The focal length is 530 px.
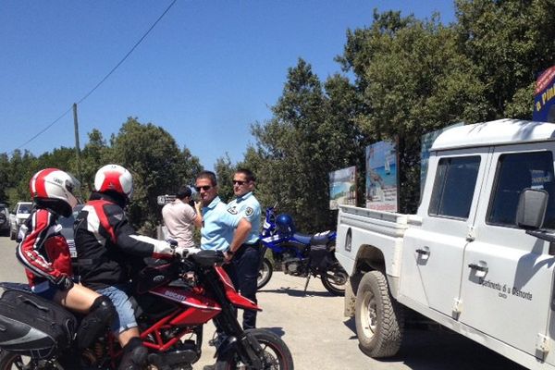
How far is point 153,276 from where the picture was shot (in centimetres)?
377

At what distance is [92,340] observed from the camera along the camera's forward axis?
11.9 feet

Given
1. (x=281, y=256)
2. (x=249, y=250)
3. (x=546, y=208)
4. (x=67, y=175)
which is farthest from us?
(x=281, y=256)

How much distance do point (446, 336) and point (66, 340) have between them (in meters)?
4.65

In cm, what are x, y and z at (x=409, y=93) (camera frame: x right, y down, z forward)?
(348, -241, 1398)

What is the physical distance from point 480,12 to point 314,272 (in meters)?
6.81

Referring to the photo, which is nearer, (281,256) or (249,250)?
(249,250)

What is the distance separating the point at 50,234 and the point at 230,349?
1517mm

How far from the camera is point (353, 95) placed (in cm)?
2186

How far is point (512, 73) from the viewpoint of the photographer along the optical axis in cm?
1091

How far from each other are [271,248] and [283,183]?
14.5m

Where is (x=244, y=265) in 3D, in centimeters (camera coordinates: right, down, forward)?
(-35, 84, 559)

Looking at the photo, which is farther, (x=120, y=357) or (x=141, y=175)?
(x=141, y=175)

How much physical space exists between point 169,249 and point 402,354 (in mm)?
3173

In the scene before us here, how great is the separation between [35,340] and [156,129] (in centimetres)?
3910

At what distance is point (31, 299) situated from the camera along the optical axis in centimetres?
362

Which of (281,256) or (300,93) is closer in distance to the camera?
(281,256)

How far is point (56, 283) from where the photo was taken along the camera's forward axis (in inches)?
140

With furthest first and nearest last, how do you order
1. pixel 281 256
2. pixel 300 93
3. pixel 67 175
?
pixel 300 93 → pixel 281 256 → pixel 67 175

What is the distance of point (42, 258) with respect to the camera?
356 cm

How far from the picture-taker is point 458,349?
5.95m

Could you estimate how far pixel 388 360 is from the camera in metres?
5.48

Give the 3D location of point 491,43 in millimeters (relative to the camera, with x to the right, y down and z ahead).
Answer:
(4318, -2863, 10672)
